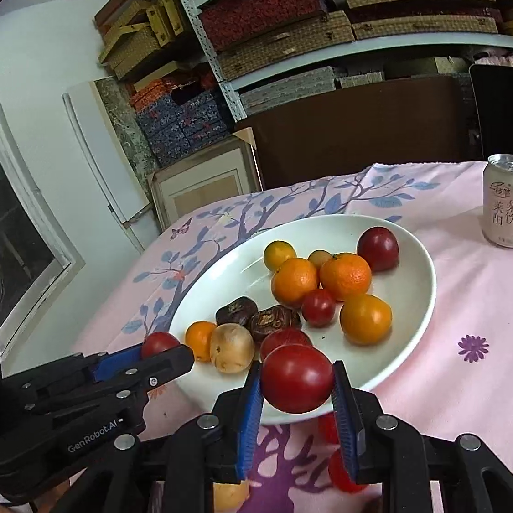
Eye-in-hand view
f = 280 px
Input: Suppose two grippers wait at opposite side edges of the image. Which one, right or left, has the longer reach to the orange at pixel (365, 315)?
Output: Left.
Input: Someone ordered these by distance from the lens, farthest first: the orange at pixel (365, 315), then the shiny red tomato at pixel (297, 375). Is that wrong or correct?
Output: Correct.
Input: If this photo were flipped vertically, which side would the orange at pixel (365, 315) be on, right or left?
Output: Right.
